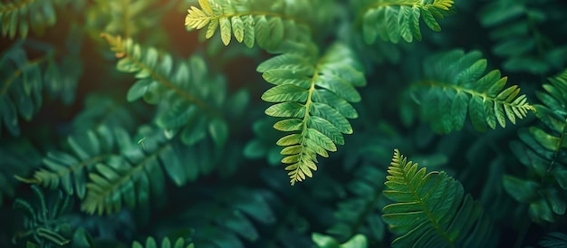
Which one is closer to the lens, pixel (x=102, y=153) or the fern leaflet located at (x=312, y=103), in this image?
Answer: The fern leaflet located at (x=312, y=103)
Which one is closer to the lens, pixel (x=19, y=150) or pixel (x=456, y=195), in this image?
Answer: Pixel (x=456, y=195)
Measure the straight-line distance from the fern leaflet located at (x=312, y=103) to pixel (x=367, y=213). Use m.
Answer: 0.149 metres
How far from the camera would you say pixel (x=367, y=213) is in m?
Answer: 0.816 metres
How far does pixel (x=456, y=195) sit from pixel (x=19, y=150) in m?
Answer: 0.447 metres
